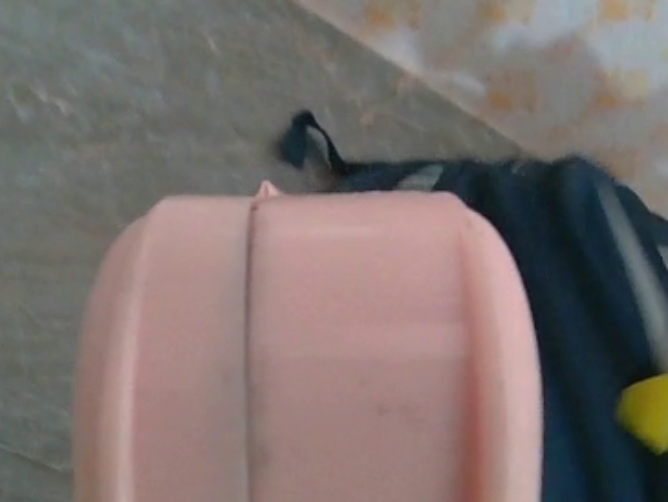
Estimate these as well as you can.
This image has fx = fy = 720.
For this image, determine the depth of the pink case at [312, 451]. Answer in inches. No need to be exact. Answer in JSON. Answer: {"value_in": 2}
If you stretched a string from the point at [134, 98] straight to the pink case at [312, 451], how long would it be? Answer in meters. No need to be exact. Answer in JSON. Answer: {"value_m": 0.43}
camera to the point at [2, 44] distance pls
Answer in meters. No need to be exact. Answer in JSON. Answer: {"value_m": 0.41}
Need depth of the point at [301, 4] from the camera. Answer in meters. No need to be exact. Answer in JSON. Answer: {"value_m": 0.60}
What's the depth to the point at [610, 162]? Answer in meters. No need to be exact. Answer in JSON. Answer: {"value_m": 0.73}
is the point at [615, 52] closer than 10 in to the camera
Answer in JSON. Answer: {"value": false}
